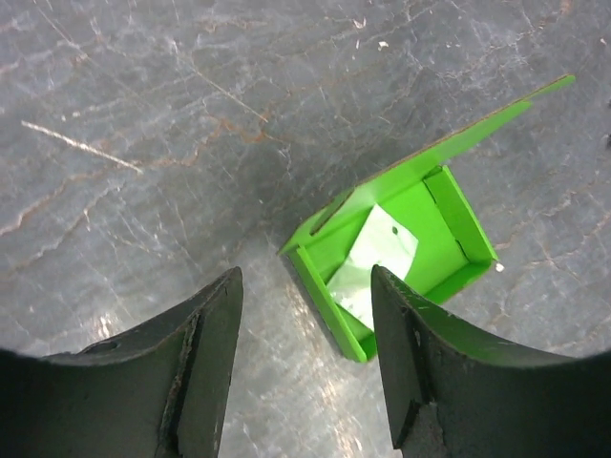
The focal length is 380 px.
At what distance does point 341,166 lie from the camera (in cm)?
27.1

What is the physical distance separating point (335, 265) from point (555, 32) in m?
0.332

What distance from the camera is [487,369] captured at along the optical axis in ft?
0.173

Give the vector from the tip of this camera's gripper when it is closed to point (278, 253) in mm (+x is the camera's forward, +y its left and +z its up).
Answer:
(96, 19, 4)

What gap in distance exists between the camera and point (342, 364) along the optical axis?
248 millimetres

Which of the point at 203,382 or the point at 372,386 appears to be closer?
the point at 203,382

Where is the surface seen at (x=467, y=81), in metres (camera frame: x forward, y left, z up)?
(0.320, -0.134, 0.128)

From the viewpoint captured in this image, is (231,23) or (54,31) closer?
(54,31)

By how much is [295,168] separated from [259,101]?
5.3 cm

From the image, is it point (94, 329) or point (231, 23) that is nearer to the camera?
point (94, 329)

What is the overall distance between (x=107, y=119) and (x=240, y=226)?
10.3 centimetres

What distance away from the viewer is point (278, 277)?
0.244 metres

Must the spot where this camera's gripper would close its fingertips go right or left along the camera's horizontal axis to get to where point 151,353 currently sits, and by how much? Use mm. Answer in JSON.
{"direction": "left", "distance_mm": 28}

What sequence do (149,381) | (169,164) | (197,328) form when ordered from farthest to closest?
(169,164) → (197,328) → (149,381)

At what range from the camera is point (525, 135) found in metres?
0.332

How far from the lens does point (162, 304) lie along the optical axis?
0.221 meters

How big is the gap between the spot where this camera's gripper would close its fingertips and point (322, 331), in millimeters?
110

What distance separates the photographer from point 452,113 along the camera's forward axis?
0.310 m

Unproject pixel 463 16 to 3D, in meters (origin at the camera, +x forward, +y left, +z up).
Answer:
(0.331, -0.136, 0.191)

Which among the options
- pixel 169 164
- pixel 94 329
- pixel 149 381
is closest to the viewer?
pixel 149 381

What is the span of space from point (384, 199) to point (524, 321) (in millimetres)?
155

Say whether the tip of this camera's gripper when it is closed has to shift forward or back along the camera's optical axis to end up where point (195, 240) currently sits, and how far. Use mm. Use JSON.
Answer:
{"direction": "forward", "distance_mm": 83}

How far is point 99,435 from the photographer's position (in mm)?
57

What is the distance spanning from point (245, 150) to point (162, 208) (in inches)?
2.59

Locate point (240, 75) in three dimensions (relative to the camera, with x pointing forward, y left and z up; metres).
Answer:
(0.258, 0.049, 0.107)

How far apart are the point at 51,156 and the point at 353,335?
207mm

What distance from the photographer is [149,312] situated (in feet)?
0.715
